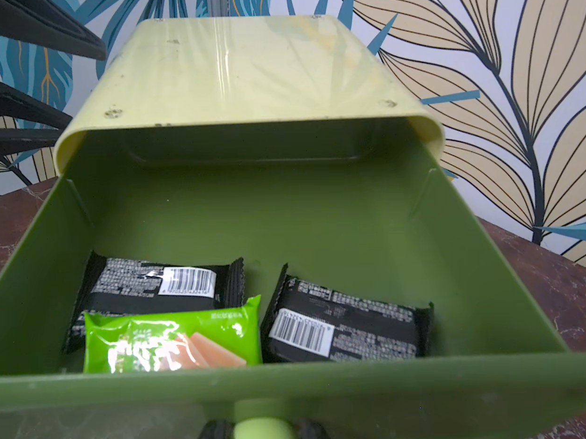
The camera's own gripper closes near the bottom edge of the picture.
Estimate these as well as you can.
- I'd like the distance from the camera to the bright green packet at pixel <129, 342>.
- 12.3 cm.
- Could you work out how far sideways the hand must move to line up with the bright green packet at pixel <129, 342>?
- Left 5.2 cm.
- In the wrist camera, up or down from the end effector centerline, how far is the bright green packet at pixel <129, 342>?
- Up 0.6 cm.
